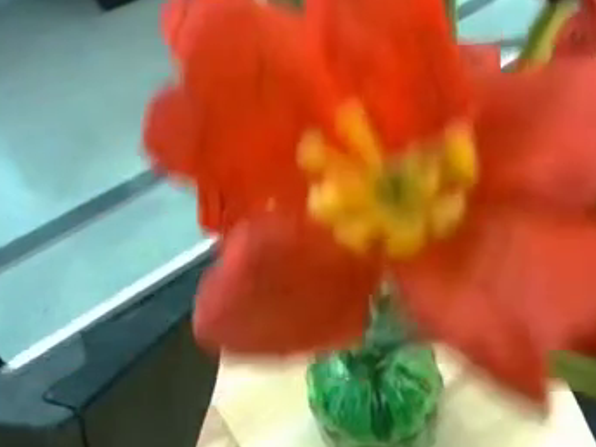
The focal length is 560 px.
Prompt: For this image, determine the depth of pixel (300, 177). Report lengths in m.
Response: roughly 0.070 meters

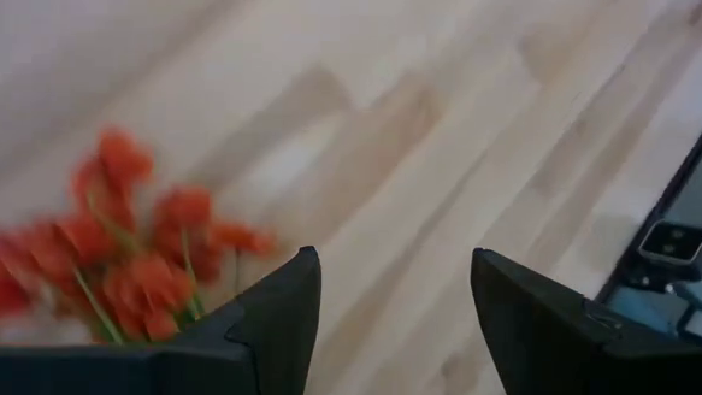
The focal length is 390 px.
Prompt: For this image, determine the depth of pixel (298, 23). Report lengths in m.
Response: roughly 0.239 meters

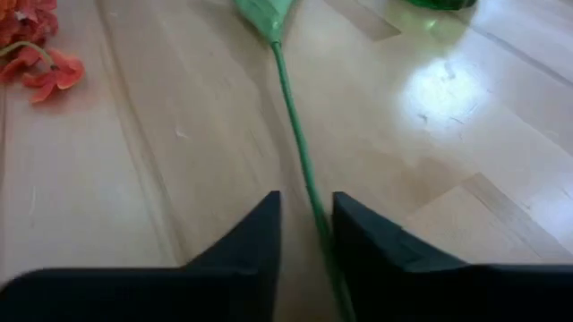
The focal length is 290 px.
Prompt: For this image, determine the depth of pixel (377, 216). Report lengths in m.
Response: roughly 0.083 meters

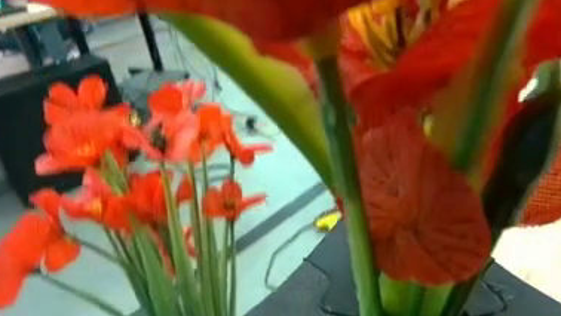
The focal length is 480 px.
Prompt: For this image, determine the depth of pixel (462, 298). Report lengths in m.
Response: roughly 0.061 meters

